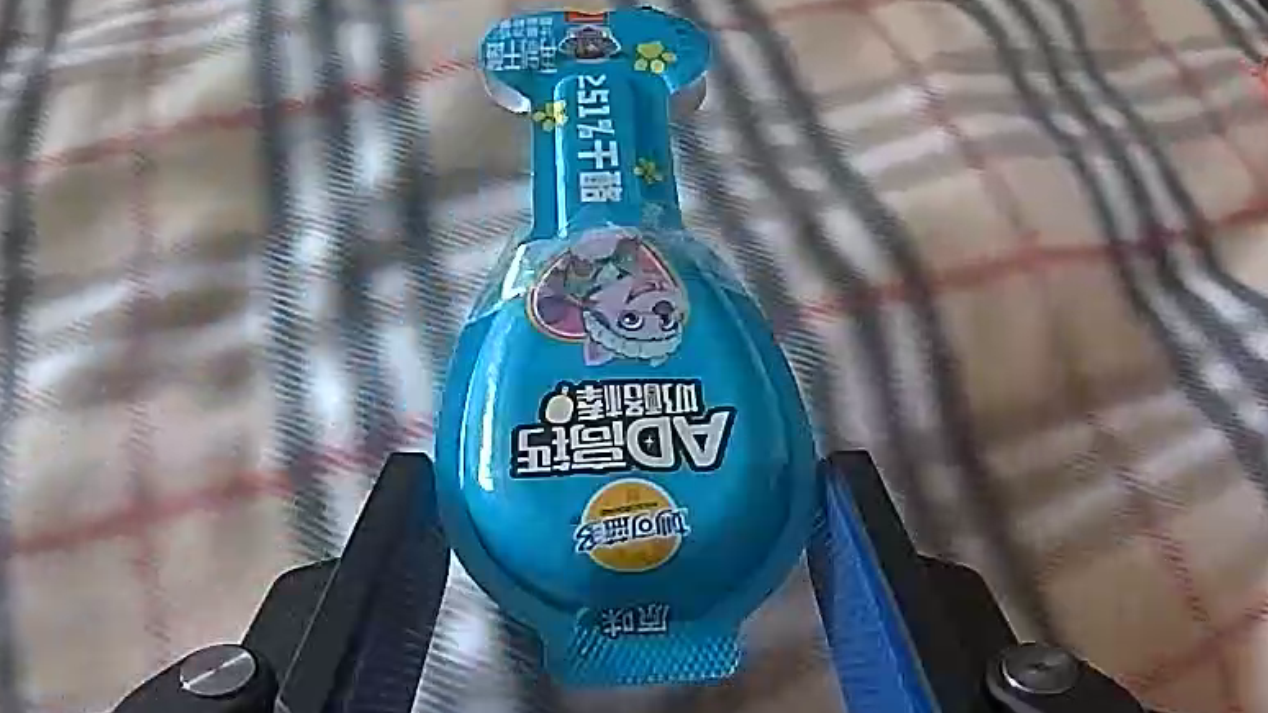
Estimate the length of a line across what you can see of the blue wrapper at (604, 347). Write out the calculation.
Real span ≈ 3.7 cm
Opposite edges: (453, 353), (774, 341)
Span in the image = √((774 - 453)² + (353 - 341)²) = 321 px
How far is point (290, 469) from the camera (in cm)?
14.0
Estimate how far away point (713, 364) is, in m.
0.110
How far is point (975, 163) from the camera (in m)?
0.188
